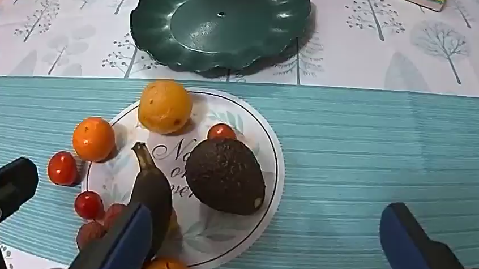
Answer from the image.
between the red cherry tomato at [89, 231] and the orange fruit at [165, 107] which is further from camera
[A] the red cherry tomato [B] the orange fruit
B
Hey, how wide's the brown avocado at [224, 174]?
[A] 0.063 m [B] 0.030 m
A
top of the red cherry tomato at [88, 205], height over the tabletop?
0.023 m
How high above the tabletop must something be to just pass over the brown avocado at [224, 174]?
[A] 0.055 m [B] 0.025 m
A
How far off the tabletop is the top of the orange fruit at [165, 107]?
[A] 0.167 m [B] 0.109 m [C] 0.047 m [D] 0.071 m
C
